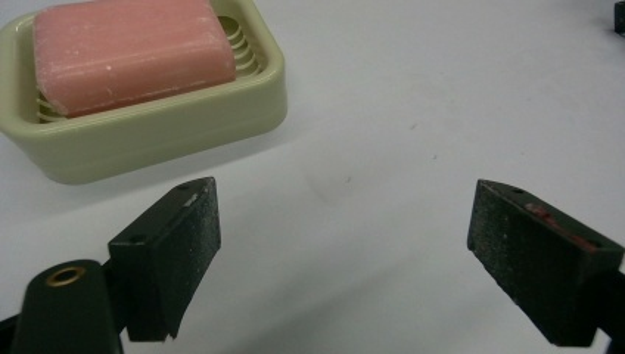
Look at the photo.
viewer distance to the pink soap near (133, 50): 13 cm.
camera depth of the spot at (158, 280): 6 cm.
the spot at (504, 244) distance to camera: 8 cm.
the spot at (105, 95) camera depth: 13 cm.
